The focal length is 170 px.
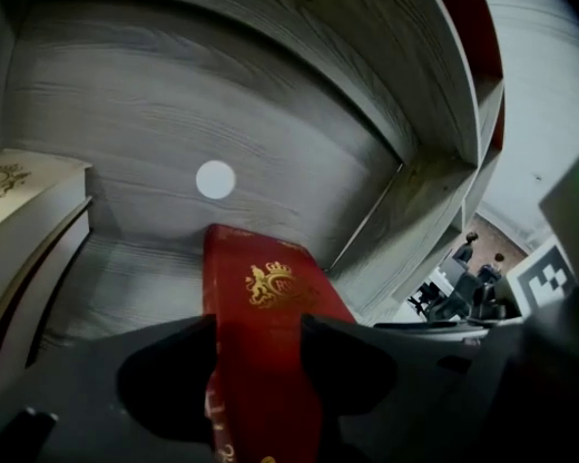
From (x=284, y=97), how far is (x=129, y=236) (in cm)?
25.7

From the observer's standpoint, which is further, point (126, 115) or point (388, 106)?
point (388, 106)

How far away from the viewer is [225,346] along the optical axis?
0.339 feet

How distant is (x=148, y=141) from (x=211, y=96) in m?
0.079

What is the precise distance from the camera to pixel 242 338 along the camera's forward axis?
0.383ft

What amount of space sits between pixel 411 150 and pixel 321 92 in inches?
7.96

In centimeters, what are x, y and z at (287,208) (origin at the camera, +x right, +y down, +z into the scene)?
(-0.2, -3.4, 25.1)

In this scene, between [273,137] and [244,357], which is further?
[273,137]

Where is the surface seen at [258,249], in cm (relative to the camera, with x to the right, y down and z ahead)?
(-4.0, 2.4, 21.6)

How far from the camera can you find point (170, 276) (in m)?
0.161

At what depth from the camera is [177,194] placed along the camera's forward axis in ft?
0.553

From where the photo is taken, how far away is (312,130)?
0.197 meters

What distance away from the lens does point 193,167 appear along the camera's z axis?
16.2 centimetres

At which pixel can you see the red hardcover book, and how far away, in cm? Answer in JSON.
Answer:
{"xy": [271, 283], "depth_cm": 17.4}

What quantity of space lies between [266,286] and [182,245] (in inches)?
5.38

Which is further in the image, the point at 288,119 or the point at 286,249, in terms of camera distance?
the point at 286,249

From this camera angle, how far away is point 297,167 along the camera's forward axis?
220 mm

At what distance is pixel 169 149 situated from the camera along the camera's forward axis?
140mm
